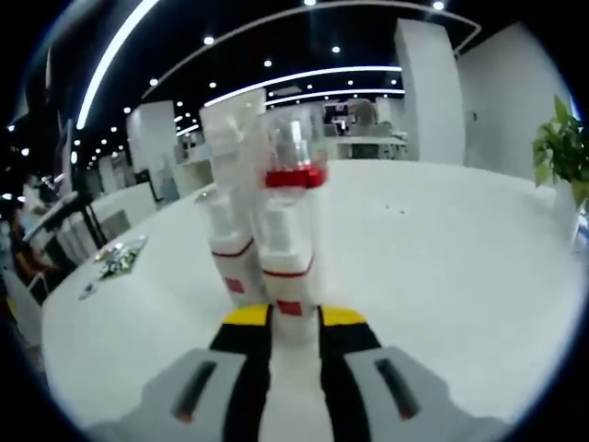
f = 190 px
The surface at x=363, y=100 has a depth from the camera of 321.5 cm.
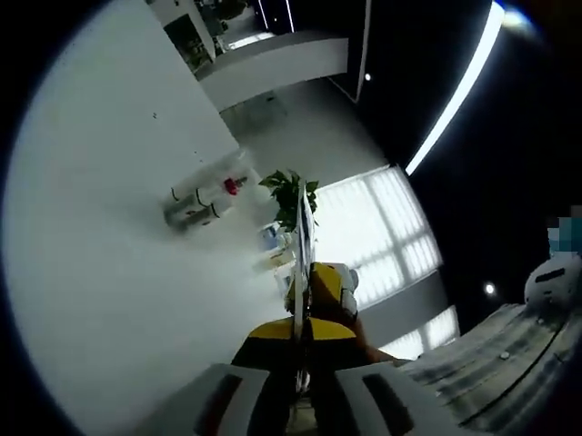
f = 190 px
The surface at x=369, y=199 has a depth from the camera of 251.6 cm.
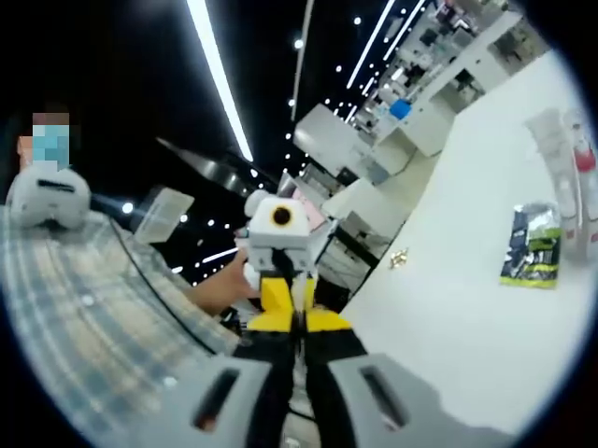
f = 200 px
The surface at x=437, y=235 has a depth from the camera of 40.0 cm.
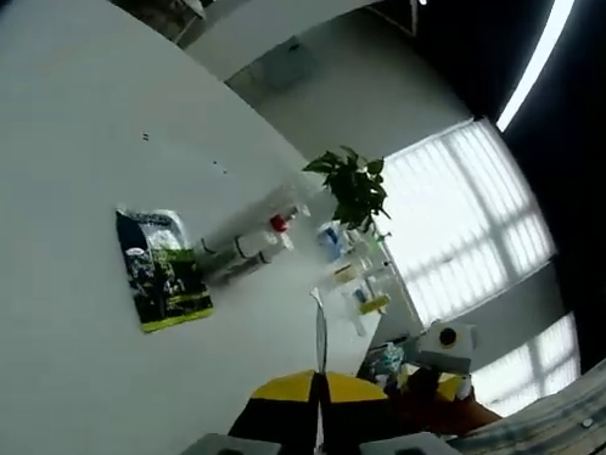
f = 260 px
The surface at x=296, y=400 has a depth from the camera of 8.0 cm.
